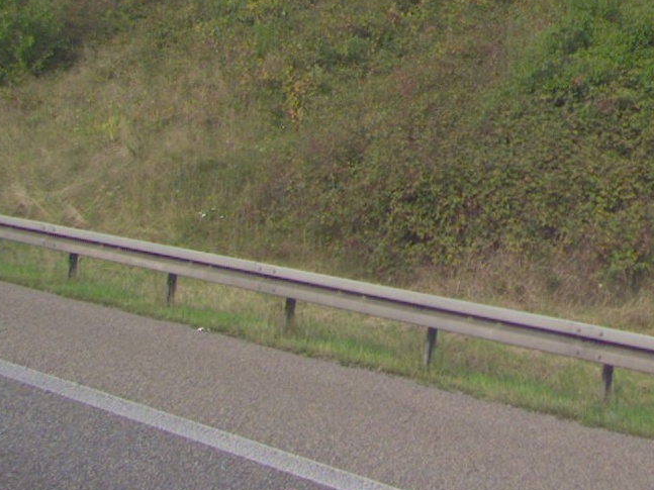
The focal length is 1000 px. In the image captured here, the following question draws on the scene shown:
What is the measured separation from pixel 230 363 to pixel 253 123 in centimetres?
1364

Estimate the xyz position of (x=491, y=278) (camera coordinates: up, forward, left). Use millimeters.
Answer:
(-443, 13528, -2261)

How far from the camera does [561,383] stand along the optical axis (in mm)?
10925

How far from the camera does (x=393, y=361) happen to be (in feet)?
32.9

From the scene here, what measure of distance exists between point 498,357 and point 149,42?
64.6 ft

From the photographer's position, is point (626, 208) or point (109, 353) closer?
point (109, 353)

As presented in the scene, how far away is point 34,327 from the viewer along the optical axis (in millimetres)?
9992

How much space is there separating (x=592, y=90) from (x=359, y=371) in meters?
7.85

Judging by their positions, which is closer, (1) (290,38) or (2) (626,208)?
(2) (626,208)

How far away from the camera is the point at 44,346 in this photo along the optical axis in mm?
8989

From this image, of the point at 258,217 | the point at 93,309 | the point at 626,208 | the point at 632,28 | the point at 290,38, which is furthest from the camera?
the point at 290,38

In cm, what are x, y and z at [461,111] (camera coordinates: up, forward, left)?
(215, 1659, -225)

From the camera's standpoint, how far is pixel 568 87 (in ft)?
51.3

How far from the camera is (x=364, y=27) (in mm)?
23563

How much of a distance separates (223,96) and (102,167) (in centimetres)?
314

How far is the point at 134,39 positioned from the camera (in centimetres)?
2907

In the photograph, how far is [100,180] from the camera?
21.4m

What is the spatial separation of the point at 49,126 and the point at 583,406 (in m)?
18.9

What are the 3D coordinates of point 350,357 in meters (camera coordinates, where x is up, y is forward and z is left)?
(-1.08, 10.25, -0.26)

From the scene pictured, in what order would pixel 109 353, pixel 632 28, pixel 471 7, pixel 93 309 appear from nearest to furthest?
pixel 109 353, pixel 93 309, pixel 632 28, pixel 471 7

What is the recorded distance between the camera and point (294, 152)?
19.7 metres

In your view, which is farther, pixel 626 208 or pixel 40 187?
pixel 40 187

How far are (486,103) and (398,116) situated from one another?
5.33 ft
